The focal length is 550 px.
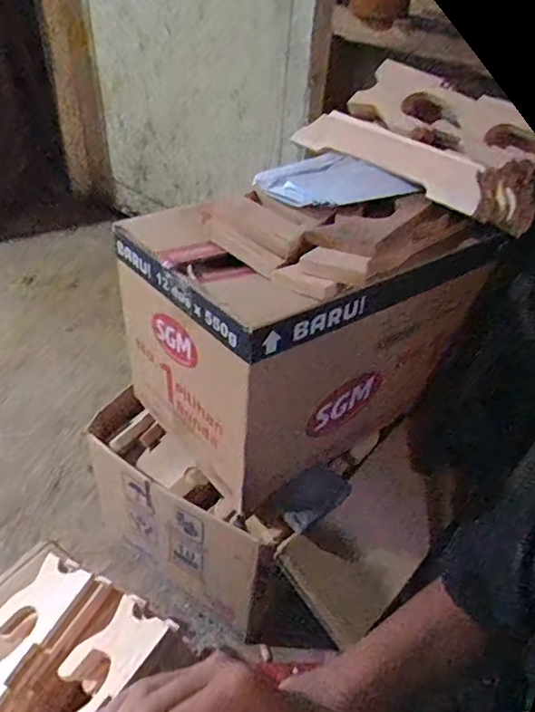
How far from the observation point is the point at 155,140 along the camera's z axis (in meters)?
1.42

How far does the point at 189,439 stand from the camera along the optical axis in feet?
2.17

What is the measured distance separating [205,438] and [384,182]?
1.184 feet

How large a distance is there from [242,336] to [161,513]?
12.43 inches

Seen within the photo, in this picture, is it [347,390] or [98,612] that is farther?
[98,612]

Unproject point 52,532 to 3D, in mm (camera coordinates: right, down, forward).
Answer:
(-355, 291, 913)

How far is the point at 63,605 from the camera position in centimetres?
68.0

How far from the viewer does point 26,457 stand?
102.6 cm

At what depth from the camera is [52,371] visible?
3.745 feet

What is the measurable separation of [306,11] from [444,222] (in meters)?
0.54

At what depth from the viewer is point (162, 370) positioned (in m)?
0.64

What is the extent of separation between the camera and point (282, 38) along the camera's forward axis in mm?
1021

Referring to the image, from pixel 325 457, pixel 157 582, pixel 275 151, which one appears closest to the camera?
pixel 325 457

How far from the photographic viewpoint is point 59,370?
114.1 centimetres

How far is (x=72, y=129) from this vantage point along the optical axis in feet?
5.17

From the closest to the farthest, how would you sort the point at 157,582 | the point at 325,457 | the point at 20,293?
the point at 325,457 → the point at 157,582 → the point at 20,293

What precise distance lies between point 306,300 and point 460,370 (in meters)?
0.30

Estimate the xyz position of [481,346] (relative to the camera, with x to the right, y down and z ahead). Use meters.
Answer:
(0.265, -0.012, 0.684)

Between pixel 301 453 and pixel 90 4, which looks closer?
pixel 301 453

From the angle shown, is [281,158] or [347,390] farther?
[281,158]

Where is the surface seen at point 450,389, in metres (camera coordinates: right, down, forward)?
(0.235, 0.043, 0.713)

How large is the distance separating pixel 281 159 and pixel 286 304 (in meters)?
0.83

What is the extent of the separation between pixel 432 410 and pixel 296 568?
0.27m
